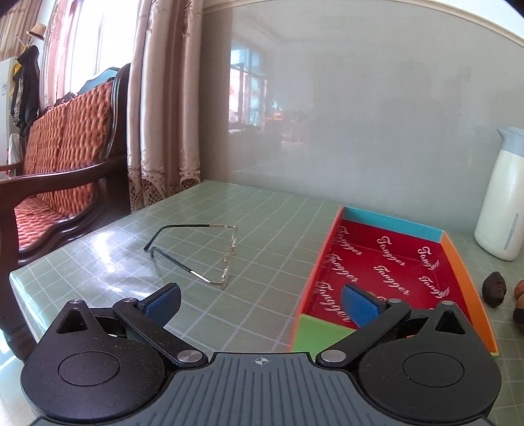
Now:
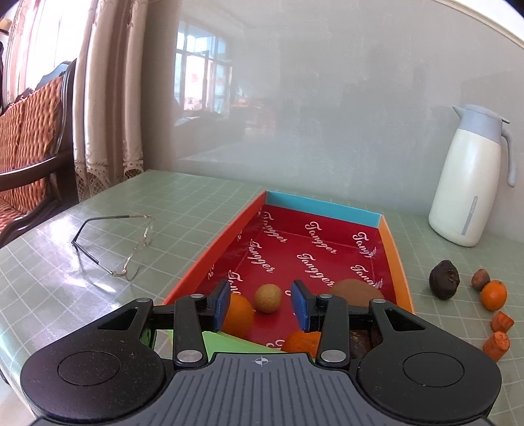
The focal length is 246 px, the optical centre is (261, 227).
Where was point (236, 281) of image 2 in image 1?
[328, 290]
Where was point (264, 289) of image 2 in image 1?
hidden
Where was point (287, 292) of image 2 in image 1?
hidden
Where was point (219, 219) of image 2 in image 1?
[294, 232]
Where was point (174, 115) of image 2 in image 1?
[233, 127]
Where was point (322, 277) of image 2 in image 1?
[398, 286]
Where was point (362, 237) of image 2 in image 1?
[426, 251]
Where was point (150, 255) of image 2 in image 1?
[237, 264]
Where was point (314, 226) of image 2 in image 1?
[385, 241]
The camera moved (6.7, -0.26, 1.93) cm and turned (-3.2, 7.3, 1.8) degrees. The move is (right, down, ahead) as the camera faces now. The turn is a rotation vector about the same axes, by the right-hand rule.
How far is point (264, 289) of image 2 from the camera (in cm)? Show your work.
Match in image 1: hidden, so can't triangulate
Depth: about 20.7 cm
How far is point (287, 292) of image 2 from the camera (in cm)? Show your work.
Match in image 1: hidden, so can't triangulate
Depth: about 23.8 cm
